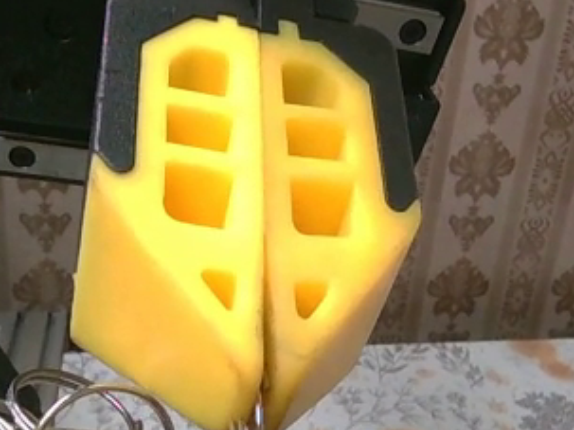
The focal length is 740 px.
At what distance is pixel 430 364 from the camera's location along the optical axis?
2.273 ft

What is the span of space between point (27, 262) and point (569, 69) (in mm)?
550

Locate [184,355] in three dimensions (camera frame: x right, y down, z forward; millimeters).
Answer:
(-14, 19, 99)

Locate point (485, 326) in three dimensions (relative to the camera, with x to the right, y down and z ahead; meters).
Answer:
(0.217, 0.123, 0.829)

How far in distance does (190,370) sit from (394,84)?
0.06m

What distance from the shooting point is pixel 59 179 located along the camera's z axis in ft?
0.57

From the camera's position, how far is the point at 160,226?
0.10 meters

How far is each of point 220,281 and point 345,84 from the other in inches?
1.76

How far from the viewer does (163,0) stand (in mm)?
125

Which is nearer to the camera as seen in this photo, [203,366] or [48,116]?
[203,366]

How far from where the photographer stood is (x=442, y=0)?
6.49 inches

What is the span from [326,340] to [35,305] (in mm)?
667

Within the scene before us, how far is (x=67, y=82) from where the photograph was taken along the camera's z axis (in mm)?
150

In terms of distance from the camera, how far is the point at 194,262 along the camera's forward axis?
0.10 m

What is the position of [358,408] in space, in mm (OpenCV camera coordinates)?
(59, 161, 621)

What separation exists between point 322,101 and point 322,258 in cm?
3.4

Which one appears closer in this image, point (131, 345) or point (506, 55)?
point (131, 345)

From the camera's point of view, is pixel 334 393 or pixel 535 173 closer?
pixel 334 393

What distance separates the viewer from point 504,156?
751 millimetres

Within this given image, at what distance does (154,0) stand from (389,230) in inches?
2.17

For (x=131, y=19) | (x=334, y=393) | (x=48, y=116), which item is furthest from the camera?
(x=334, y=393)

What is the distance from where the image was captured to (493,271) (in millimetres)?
803

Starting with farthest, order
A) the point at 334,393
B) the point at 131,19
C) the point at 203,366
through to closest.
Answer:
the point at 334,393 → the point at 131,19 → the point at 203,366
